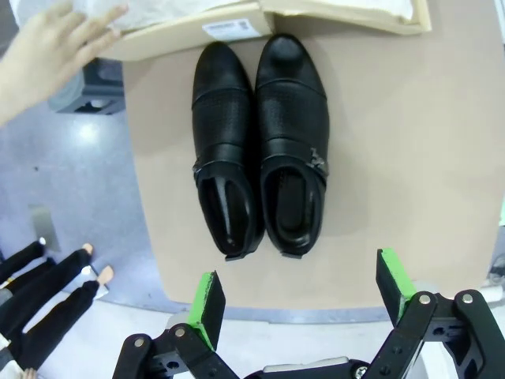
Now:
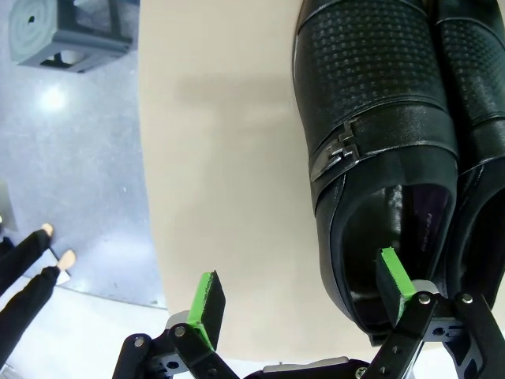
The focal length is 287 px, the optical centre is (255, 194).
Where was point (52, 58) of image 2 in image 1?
[84, 105]
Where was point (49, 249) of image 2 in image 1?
[89, 265]
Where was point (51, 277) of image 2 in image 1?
[91, 290]
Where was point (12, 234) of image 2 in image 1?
[55, 255]
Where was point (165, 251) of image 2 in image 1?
[152, 228]
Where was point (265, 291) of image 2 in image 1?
[206, 249]
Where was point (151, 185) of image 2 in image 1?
[142, 192]
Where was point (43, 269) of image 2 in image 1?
[84, 283]
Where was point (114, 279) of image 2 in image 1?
[147, 290]
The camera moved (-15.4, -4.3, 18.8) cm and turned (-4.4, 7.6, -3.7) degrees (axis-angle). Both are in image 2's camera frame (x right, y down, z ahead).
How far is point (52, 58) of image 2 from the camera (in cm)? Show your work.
Match in image 1: (84, 105)
Lens distortion: too large to triangulate
Estimated depth ≈ 87.4 cm
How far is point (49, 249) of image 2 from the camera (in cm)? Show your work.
Match in image 1: (89, 265)
Lens distortion: too large to triangulate
Estimated depth ≈ 142.4 cm
